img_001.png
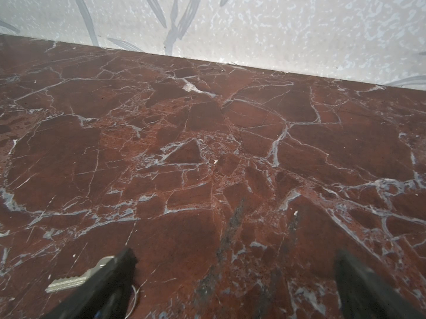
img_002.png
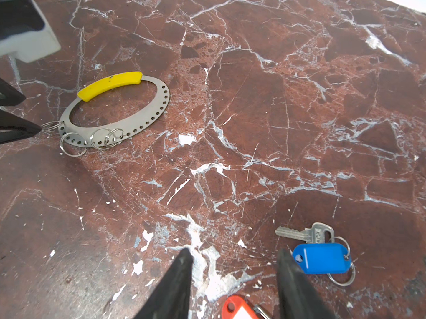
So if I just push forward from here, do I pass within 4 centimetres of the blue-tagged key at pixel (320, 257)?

No

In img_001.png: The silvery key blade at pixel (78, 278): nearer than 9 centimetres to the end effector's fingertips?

No

